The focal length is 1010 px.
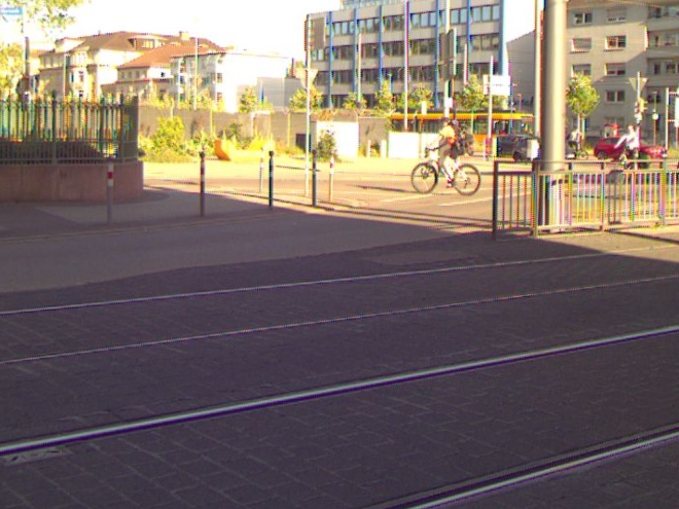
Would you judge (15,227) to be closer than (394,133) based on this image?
Yes

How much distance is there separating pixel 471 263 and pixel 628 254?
2043 mm

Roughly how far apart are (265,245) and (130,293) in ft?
12.9

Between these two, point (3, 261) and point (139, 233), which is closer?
point (3, 261)

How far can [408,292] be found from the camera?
8552mm

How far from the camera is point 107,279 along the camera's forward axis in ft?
28.5

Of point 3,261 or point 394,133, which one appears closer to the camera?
point 3,261

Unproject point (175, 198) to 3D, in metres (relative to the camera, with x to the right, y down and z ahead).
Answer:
(-2.89, -0.94, 17.59)

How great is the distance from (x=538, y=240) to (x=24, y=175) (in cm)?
896

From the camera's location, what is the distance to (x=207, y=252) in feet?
36.4

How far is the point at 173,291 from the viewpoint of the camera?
832 centimetres

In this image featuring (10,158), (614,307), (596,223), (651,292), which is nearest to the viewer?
(614,307)

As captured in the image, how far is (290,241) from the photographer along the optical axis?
12458 millimetres

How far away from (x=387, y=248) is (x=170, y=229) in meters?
3.57

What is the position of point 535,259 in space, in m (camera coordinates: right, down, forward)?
(1.99, 0.02, 10.71)

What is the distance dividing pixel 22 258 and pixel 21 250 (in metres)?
0.66

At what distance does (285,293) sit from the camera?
27.3 feet

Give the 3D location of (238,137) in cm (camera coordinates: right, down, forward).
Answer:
(-535, -592, 5247)

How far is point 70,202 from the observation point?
632 inches

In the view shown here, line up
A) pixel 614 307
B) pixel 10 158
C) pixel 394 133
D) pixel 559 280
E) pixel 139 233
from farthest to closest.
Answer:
pixel 394 133 > pixel 10 158 > pixel 139 233 > pixel 559 280 > pixel 614 307

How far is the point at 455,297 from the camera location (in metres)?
8.26

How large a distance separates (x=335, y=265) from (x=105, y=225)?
5.06 metres

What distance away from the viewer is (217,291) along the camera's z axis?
8.26 metres
